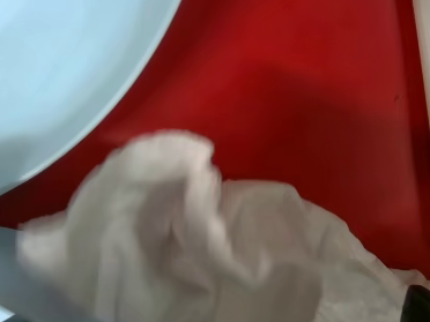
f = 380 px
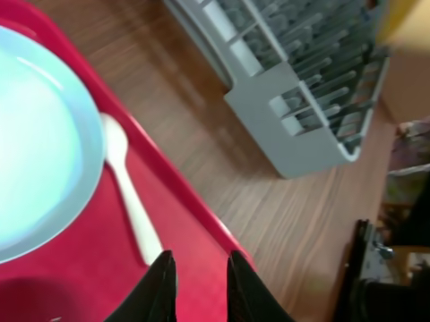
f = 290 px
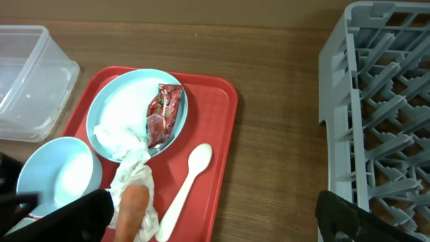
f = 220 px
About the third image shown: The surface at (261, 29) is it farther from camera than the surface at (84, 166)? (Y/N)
Y

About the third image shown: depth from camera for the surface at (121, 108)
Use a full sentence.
From the look of it, the surface at (121, 108) is 41.0cm from the camera.

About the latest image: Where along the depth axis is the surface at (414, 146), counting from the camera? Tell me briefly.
The surface at (414, 146) lies at roughly 31.9cm from the camera.

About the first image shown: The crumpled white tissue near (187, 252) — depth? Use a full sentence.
The range from the camera to the crumpled white tissue near (187, 252) is 11.1cm.

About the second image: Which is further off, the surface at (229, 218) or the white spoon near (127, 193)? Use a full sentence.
Of the surface at (229, 218) and the white spoon near (127, 193), the more remote from the camera is the surface at (229, 218).

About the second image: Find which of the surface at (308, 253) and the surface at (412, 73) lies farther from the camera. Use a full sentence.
Of the surface at (308, 253) and the surface at (412, 73), the more distant from the viewpoint is the surface at (412, 73).

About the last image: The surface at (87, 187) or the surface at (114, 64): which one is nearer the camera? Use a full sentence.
From the camera's viewpoint, the closer of the surface at (87, 187) and the surface at (114, 64) is the surface at (87, 187).

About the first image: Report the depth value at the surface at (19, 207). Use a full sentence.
The estimated depth of the surface at (19, 207) from the camera is 11.3cm.

